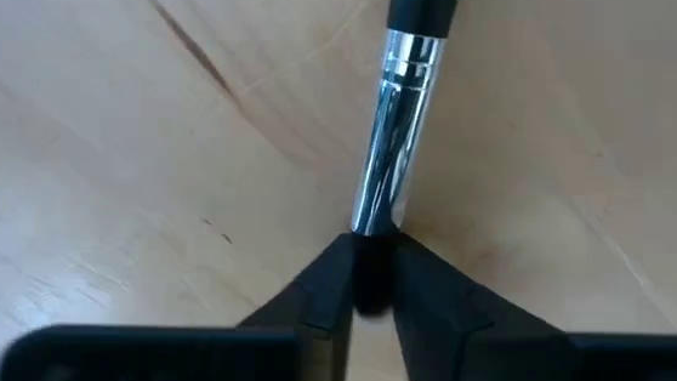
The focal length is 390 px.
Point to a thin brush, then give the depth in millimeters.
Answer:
(404, 134), 83 millimeters

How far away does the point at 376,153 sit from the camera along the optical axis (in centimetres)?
8.7

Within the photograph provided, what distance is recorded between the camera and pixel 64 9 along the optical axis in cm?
9.8

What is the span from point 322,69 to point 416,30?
0.03m

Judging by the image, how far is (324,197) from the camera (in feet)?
0.37

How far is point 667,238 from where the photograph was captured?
10.1 cm

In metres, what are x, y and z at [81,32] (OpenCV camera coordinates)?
(-0.067, -0.041, 0.100)

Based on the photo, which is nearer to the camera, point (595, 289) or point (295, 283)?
point (295, 283)

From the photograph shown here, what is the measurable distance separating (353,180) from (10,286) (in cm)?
15.7

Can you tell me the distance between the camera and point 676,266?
0.10 metres

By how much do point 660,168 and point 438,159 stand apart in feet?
0.17

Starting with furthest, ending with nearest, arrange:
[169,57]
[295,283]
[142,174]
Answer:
[142,174] → [169,57] → [295,283]

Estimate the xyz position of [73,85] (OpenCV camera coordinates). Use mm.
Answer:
(-75, -30, 109)

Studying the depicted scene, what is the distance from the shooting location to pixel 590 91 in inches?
3.43

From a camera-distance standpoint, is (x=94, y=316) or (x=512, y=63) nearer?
(x=512, y=63)

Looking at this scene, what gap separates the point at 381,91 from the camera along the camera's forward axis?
83 mm

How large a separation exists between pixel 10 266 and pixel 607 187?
20.8cm

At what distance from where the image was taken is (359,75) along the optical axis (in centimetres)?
9.2
